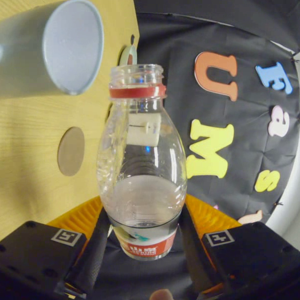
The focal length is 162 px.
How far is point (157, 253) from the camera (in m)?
0.111
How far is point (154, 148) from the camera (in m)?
0.089
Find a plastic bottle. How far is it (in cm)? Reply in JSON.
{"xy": [142, 166], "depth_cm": 8.9}
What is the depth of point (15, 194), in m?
0.157
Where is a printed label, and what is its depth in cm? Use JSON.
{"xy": [147, 249], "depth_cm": 10.3}
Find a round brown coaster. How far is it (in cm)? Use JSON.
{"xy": [71, 151], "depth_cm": 32.0}
